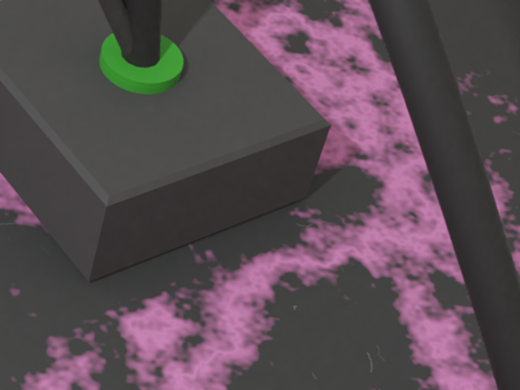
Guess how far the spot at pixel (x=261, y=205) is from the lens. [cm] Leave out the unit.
62.8
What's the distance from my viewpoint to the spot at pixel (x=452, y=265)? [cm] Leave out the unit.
63.9
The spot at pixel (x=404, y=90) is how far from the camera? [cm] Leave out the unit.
43.2
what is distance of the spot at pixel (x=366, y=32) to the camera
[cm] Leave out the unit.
72.6
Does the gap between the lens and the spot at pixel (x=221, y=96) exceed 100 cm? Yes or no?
no
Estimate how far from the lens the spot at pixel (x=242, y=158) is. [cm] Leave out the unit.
59.8
